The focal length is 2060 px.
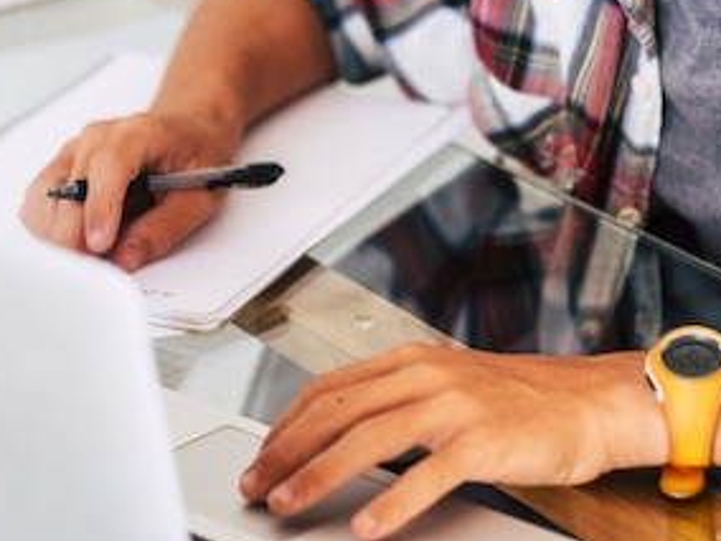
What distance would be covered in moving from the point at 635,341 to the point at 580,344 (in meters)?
0.03

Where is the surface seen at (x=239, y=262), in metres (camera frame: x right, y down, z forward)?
(-0.08, -0.01, 1.36)

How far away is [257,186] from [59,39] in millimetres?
489

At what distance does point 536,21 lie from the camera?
1562mm

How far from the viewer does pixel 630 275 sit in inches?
54.1

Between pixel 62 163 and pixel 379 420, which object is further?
pixel 62 163

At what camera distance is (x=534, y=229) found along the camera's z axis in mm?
1446

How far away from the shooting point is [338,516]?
1.08 metres

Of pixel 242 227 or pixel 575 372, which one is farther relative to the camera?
pixel 242 227

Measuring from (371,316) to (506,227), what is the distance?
0.16 metres

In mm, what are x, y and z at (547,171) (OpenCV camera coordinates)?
(148, -79, 1646)

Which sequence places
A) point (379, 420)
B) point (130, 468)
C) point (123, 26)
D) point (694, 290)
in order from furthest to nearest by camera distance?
1. point (123, 26)
2. point (694, 290)
3. point (379, 420)
4. point (130, 468)

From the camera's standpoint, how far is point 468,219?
1.46 m

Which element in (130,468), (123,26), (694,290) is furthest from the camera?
(123,26)

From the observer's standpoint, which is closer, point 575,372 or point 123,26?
point 575,372

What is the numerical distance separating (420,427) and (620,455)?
116 mm

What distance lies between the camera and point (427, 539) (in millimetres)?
1074

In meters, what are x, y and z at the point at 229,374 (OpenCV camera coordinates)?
(-0.08, 0.06, 1.26)

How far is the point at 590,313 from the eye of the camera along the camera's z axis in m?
1.34

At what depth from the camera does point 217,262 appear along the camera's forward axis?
136 cm

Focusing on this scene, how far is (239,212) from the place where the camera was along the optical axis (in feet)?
4.68

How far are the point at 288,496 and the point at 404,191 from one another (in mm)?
452

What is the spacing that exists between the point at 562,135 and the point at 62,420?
0.84m
